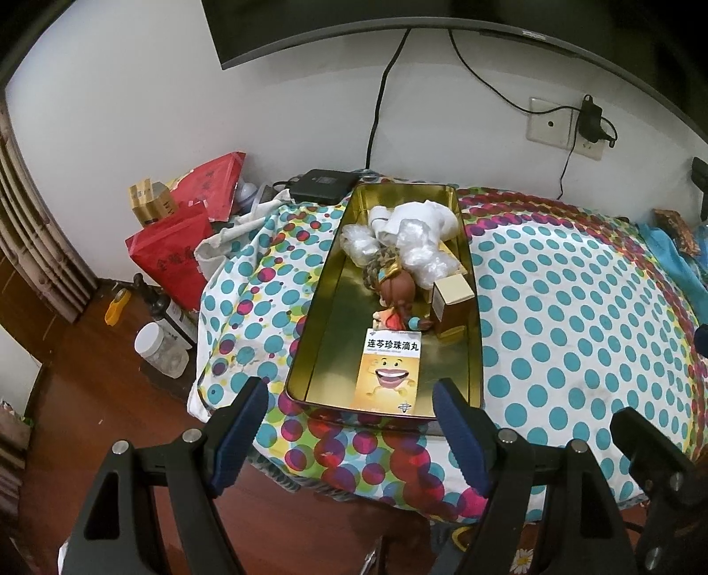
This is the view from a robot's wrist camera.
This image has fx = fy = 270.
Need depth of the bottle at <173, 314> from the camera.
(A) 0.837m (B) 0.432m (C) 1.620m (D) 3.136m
(B)

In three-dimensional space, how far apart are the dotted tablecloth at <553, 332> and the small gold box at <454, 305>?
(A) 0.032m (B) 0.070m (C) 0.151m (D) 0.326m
(C)

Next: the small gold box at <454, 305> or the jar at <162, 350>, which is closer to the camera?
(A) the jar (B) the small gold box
(B)

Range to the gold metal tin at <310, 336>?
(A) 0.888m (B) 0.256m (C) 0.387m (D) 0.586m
(B)

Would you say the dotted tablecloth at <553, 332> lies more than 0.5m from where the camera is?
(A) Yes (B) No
(B)

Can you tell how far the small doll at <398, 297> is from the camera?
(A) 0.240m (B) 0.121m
(A)

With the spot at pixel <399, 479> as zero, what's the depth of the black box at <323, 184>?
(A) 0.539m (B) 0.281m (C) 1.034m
(B)

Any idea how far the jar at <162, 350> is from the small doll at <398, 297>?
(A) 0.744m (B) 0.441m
(B)

